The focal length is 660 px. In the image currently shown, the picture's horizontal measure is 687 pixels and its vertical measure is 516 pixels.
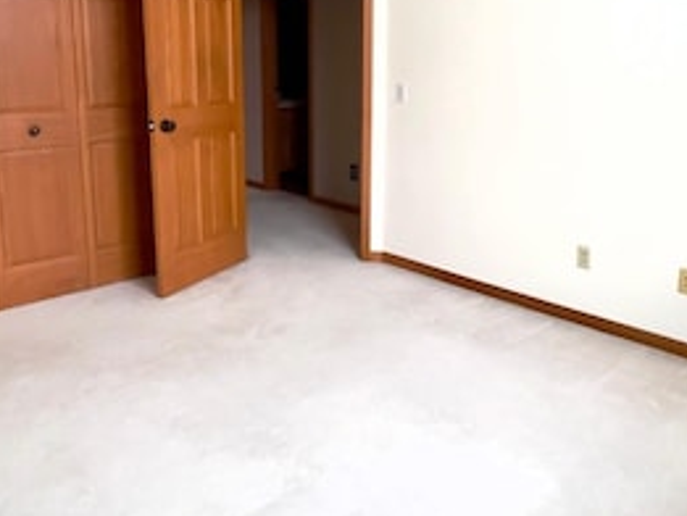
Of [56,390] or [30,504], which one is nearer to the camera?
[30,504]

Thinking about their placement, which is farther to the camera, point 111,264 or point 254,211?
point 254,211

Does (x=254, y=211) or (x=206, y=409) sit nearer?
(x=206, y=409)

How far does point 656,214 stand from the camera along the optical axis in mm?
2697

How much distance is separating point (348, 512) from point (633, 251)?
1700 mm

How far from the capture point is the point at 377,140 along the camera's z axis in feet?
12.6

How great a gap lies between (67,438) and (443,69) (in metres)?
2.38

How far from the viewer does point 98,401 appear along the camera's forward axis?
2508 millimetres

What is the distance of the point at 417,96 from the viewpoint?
11.7 feet

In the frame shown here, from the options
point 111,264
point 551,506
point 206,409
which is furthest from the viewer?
point 111,264

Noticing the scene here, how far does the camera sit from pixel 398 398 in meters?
2.49

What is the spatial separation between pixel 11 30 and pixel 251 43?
2947mm

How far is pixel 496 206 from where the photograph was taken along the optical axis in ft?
10.9

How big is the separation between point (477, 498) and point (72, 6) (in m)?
2.81

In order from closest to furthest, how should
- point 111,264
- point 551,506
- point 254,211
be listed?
point 551,506, point 111,264, point 254,211

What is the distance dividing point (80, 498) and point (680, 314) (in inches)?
90.6

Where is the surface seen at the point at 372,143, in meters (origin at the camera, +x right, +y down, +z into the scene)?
(0.19, -0.71, 3.84)

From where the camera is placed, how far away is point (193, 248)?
362 cm

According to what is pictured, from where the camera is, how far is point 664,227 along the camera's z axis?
106 inches

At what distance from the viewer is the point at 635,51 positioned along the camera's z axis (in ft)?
8.48

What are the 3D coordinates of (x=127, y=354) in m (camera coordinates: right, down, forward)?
(-0.86, 0.36, 2.87)

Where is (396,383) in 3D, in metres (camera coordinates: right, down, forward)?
(0.22, 0.45, 2.61)

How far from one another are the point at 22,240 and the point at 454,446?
2.32 meters
